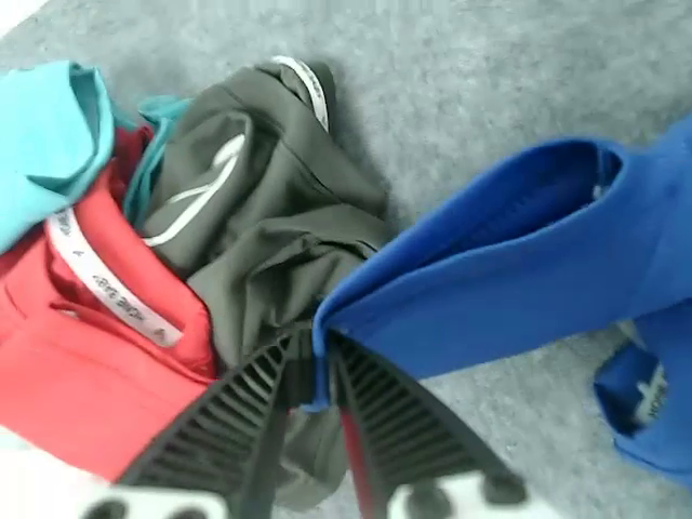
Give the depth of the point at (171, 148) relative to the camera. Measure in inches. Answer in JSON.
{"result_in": 8.2}

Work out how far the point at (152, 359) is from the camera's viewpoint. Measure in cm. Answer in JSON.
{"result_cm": 16.6}

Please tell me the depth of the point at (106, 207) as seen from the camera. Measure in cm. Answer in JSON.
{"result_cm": 18.5}

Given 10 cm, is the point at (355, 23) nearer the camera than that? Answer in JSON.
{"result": false}

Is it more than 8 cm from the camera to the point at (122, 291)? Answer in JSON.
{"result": true}

